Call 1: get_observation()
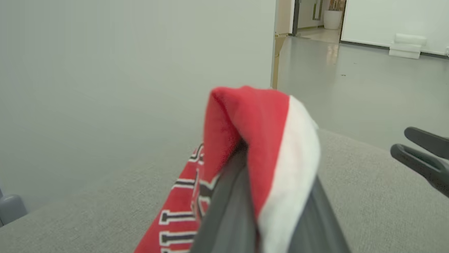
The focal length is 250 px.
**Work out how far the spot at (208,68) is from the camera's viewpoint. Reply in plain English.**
The spot at (208,68) sits about 86.8 centimetres away.

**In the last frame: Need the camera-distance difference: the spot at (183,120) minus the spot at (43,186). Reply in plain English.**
The spot at (183,120) is farther by 24.3 centimetres.

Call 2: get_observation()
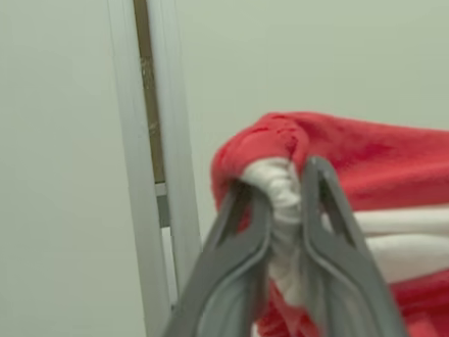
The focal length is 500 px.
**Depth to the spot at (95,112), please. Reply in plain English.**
About 62.7 centimetres from the camera.

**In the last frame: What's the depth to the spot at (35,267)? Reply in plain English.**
58.9 centimetres from the camera.

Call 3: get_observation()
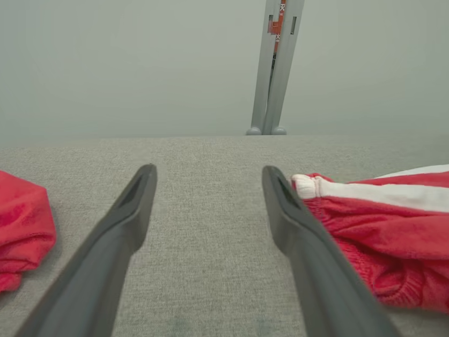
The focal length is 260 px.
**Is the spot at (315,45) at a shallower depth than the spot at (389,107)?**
yes

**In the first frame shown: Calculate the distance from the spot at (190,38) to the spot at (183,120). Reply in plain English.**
Close to 27.0 centimetres.

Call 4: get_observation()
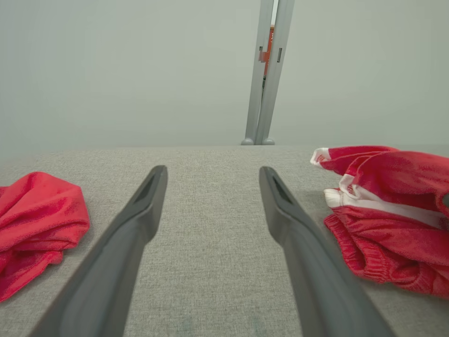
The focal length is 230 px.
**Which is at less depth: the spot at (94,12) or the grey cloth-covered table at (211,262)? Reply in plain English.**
The grey cloth-covered table at (211,262) sits closer.

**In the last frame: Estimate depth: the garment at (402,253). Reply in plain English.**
The depth is 17.5 centimetres.

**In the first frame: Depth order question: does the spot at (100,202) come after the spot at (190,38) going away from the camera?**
no

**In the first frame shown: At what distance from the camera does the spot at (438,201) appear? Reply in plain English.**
It's roughly 34.4 centimetres from the lens.

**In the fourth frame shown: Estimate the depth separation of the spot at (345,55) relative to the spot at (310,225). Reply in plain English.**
Looks like 53.7 centimetres.

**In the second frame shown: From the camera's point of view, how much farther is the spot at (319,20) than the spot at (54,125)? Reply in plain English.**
It's 16.9 centimetres deeper.

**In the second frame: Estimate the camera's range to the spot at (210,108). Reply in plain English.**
70.0 centimetres from the camera.

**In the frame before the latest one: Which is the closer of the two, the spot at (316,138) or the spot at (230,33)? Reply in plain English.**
Looks like the spot at (316,138).

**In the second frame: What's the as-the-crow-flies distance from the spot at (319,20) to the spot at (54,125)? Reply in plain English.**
Straight line: 43.4 centimetres.

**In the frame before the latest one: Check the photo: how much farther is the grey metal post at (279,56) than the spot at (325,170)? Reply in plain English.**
The grey metal post at (279,56) is 29.3 centimetres farther back.

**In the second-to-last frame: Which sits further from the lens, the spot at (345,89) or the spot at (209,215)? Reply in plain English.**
The spot at (345,89), it's more distant.

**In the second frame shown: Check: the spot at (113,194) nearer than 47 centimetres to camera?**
no

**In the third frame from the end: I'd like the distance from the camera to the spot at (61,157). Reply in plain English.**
60.9 centimetres or so.

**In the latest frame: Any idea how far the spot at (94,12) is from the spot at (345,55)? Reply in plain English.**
My estimate is 63.4 centimetres.

